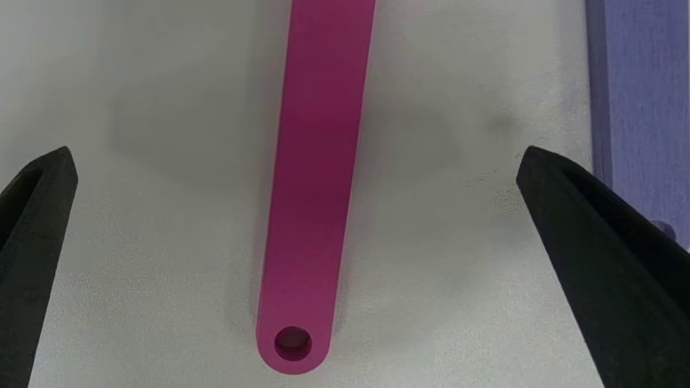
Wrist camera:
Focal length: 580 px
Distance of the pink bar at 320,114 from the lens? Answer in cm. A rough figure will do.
13 cm.

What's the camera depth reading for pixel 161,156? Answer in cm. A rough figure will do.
13 cm.

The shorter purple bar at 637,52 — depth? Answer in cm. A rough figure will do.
14 cm.

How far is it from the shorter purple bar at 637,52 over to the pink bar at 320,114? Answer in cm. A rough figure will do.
7 cm.

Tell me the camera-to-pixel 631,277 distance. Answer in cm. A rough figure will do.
9 cm.

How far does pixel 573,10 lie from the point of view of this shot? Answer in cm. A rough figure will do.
14 cm.

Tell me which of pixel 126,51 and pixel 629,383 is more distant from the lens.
Pixel 126,51.

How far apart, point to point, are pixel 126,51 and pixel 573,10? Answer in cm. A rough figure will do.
10 cm.

